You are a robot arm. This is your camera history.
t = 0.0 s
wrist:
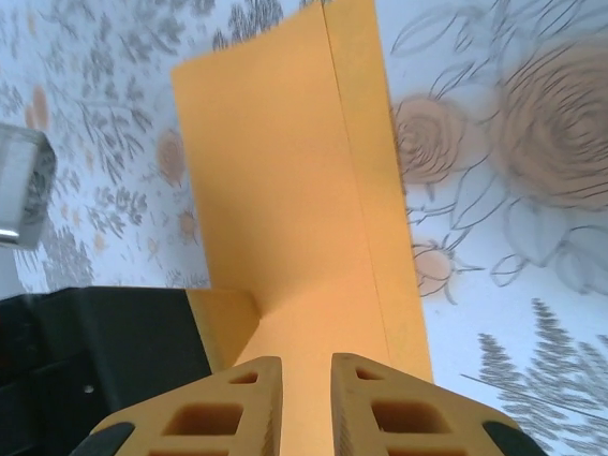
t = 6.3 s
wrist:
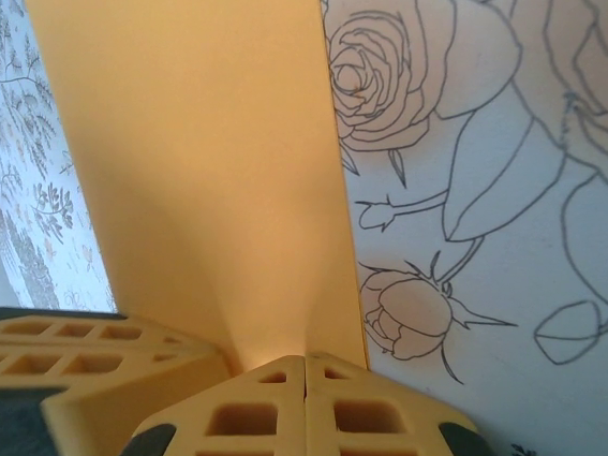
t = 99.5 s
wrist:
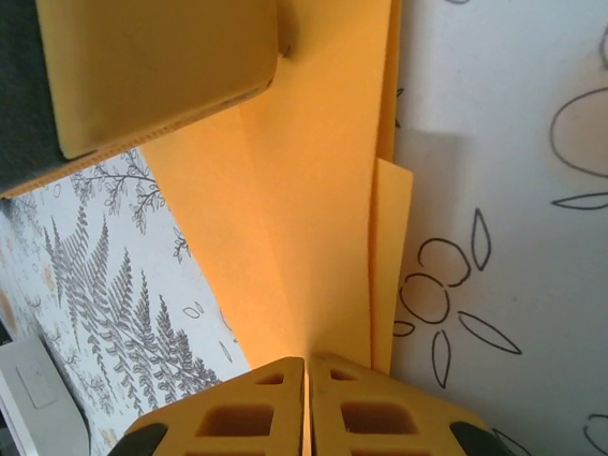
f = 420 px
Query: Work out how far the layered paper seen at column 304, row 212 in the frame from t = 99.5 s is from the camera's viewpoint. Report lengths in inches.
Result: approx. 3.2 inches
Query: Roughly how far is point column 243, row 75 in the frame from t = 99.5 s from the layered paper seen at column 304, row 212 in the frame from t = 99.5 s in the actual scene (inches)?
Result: approx. 1.1 inches
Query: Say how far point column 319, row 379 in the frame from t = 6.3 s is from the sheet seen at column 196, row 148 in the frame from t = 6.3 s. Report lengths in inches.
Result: approx. 2.2 inches
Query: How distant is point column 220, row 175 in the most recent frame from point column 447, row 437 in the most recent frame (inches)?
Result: approx. 2.7 inches
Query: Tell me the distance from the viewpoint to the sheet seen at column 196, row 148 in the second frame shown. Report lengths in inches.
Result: approx. 3.8 inches
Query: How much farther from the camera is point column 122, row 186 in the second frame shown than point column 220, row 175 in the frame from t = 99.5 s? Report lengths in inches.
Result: 1.0 inches
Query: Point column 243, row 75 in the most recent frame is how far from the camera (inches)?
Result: approx. 2.7 inches
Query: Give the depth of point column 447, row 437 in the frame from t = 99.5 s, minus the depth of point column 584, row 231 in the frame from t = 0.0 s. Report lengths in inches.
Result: -1.6 inches
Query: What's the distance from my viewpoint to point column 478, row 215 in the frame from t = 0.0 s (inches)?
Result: approx. 4.6 inches
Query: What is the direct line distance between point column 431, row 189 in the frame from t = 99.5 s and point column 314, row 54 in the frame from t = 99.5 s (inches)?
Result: approx. 1.2 inches
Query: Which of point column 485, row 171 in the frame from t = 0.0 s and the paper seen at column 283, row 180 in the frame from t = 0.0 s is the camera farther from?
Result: the paper seen at column 283, row 180 in the frame from t = 0.0 s
